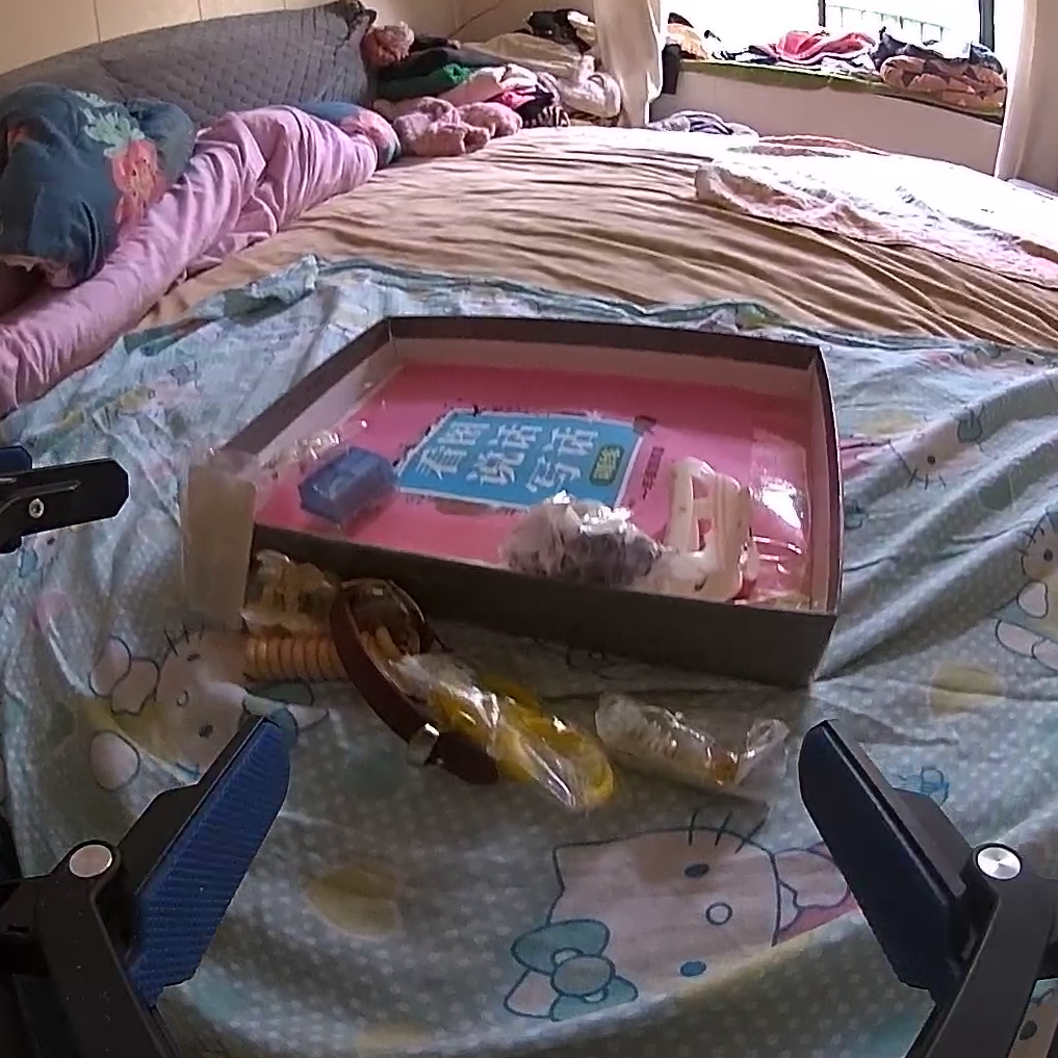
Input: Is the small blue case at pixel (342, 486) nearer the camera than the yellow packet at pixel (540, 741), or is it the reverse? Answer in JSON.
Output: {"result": "yellow packet"}
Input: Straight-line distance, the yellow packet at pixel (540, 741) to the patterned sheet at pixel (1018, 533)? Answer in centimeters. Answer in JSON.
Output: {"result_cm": 24.2}
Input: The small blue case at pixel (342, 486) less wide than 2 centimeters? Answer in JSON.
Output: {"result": false}
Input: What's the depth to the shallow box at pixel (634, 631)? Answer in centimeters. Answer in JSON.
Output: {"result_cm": 22.7}
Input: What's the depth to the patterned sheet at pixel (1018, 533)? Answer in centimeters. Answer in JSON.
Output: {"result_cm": 24.0}
